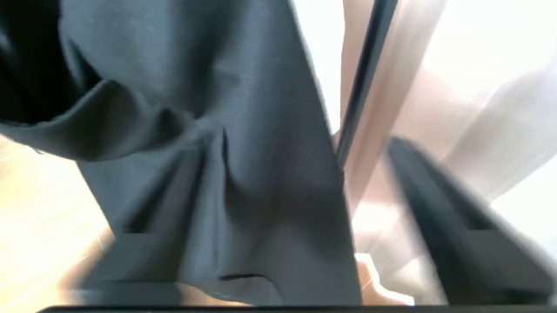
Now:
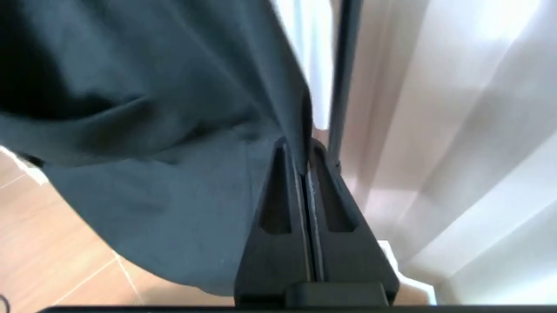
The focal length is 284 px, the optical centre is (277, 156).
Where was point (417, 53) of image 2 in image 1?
[419, 75]
